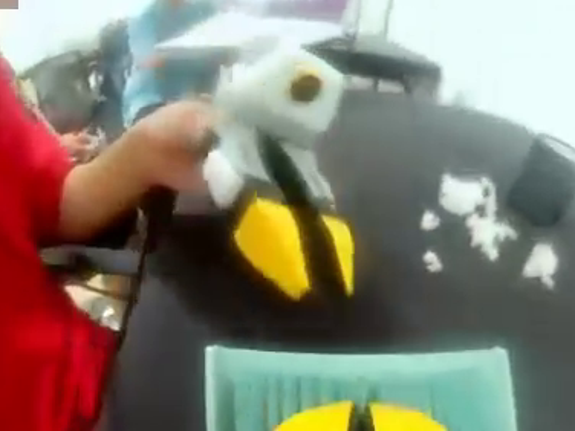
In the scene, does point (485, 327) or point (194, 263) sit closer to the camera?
point (485, 327)

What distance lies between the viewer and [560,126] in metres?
0.528

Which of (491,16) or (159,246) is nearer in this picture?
(159,246)

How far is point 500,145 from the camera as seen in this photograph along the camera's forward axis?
0.507 metres

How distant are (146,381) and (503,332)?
0.260m

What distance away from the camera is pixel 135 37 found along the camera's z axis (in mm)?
1051

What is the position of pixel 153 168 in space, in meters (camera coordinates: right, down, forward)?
(-0.118, -0.042, 0.265)

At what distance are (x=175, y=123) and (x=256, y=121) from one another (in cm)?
7.2

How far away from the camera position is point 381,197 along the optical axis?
0.333 meters

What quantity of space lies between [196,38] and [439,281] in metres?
0.696

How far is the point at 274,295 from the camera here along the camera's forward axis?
0.230 meters

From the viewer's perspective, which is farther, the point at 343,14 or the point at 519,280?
the point at 343,14

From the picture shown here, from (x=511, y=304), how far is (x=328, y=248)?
17.4 centimetres

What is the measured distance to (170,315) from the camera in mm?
215

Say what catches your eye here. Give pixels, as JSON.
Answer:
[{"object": "green dustpan", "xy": [363, 392]}]

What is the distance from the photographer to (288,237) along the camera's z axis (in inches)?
6.17

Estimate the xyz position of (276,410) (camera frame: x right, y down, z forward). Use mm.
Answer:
(-8, 77, 113)

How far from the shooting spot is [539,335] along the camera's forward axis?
188 mm
